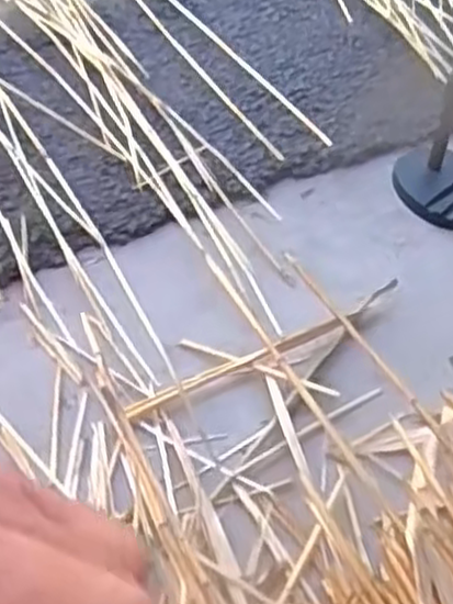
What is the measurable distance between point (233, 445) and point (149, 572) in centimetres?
12.4

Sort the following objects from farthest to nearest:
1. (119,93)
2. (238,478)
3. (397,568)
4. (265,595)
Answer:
(119,93) > (238,478) > (265,595) > (397,568)

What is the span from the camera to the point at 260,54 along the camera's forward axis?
3.520 feet

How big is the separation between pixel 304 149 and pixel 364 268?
0.613 ft

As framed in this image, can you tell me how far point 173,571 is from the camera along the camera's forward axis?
634 millimetres

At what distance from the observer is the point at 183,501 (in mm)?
678

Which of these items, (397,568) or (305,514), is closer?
(397,568)

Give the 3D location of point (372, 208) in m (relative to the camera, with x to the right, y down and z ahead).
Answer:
(0.168, -0.108, 0.937)

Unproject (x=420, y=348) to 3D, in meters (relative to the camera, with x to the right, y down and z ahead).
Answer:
(0.186, 0.044, 0.793)

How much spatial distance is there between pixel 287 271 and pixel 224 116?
0.833ft

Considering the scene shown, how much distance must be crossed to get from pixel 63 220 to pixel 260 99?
314 mm

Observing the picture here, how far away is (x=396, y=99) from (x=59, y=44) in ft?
1.440

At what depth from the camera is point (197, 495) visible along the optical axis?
66.9cm

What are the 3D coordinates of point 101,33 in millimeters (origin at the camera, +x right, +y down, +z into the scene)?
(-164, -352, 1048)

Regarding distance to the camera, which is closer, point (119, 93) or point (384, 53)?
point (119, 93)

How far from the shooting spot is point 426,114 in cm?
100.6

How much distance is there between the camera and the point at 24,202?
87.5 cm

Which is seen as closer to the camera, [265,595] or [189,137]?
[265,595]

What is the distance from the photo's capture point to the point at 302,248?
891mm

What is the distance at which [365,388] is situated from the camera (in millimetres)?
766

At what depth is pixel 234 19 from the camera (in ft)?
3.653

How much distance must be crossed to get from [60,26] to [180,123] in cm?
22.9

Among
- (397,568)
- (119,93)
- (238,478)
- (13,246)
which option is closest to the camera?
(397,568)
